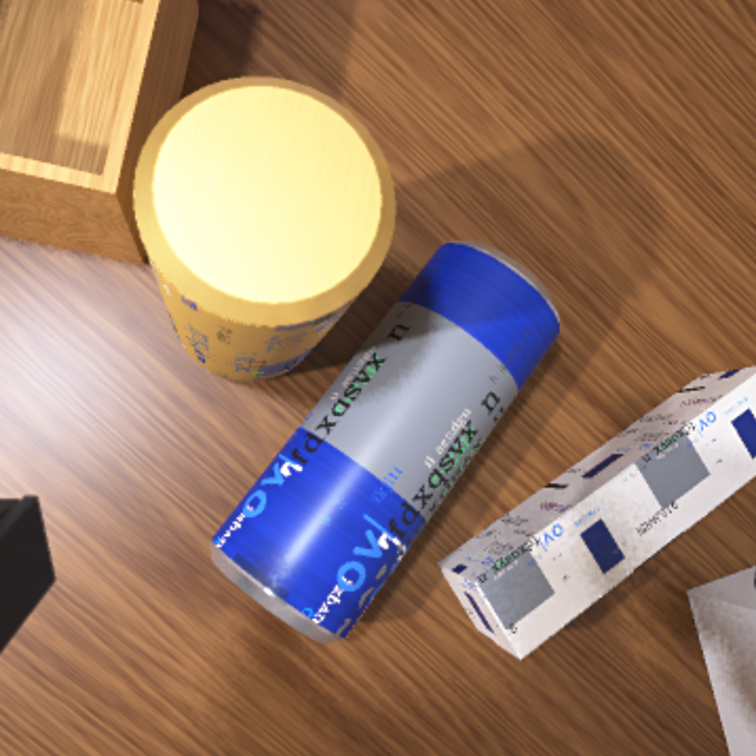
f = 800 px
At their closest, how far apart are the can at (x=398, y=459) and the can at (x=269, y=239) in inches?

0.5

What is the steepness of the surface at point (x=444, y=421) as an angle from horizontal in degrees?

15

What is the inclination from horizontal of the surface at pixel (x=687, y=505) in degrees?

0

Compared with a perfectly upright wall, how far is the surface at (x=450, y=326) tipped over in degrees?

69

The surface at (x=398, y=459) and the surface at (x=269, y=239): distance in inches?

4.0

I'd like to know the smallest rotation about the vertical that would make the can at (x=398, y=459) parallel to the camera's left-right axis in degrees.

53

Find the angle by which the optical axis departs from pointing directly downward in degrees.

12

